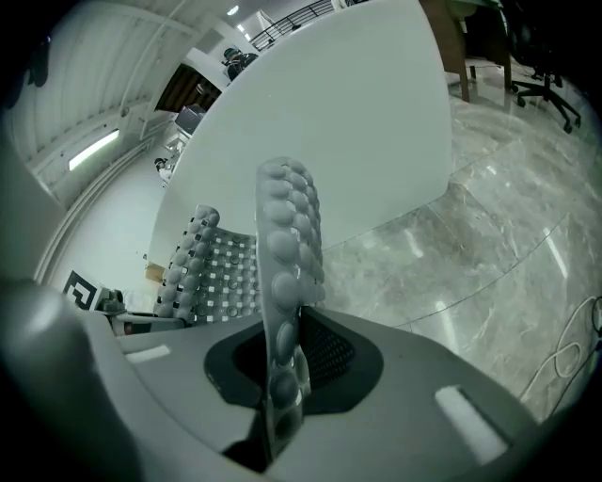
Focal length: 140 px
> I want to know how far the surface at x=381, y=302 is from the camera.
approx. 36.7 cm
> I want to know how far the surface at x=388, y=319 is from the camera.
approx. 33.1 cm
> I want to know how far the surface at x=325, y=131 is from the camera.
approx. 25.9 cm
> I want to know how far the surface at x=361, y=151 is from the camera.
approx. 28.4 cm
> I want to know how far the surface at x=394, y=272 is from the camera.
approx. 38.4 cm
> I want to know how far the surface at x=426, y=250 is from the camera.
approx. 35.0 cm
